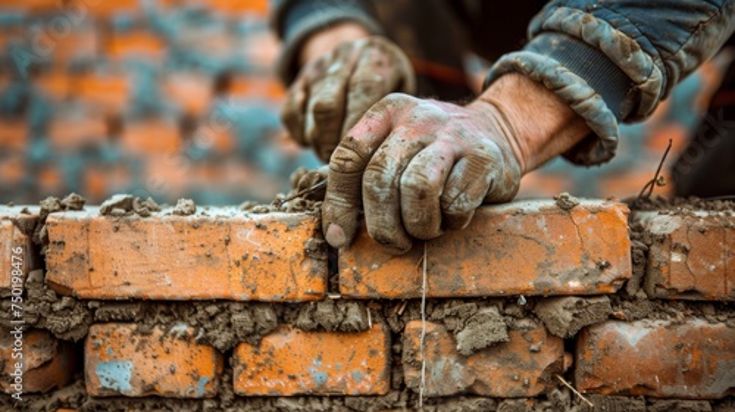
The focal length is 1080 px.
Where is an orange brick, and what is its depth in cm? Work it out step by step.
Pixel: (502, 256)
Endpoints: (340, 274), (628, 239)
Apparent span = sqrt((628 - 340)**2 + (274 - 239)**2) = 290 px
Physical span ~ 22.5 cm
Distance = focal length * physical span / apparent span = 1080 * 22.5 / 290 = 83.8 cm
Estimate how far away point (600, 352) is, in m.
0.85
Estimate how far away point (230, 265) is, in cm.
84.6
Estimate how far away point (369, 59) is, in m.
1.13
